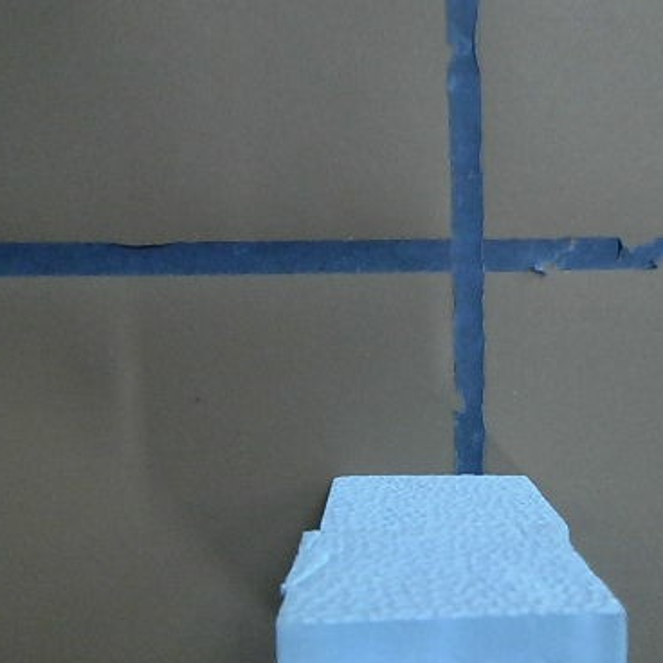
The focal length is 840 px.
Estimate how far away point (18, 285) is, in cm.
24.2
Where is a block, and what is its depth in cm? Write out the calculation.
Position in the image: (451, 633)
Opposite edges: (278, 619), (626, 619)
Apparent size = 626 - 278 = 348 px
True size ≈ 6.2 cm
Distance from the camera = focal length * true size / apparent size = 840 * 6.2 / 348 = 15.0 cm
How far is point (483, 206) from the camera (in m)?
0.252
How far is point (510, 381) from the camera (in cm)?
25.6
